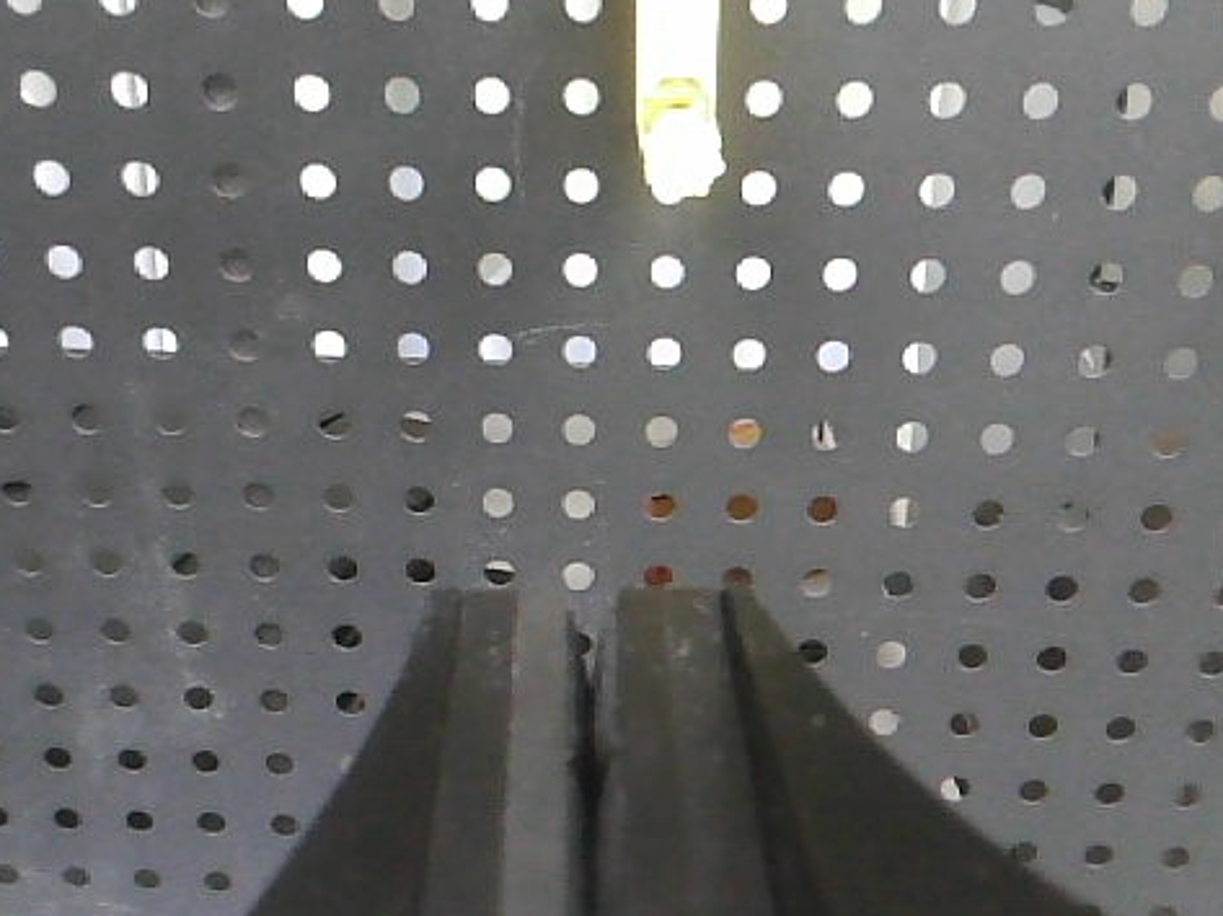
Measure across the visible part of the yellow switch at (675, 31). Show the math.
Real span ≈ 1.3 cm
Opposite edges: (637, 31), (717, 31)
Apparent span = 717 - 637 = 80 px
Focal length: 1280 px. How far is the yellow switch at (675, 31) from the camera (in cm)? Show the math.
Distance = focal length · real span / apparent span = 1280 · 1.3 / 80 = 20.8 cm
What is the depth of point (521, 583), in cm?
26.0
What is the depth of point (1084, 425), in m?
0.245
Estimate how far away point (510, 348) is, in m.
0.243
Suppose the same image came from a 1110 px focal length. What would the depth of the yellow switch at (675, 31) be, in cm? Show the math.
Distance = focal length · real span / apparent span = 1110 · 1.3 / 80 = 18.0 cm
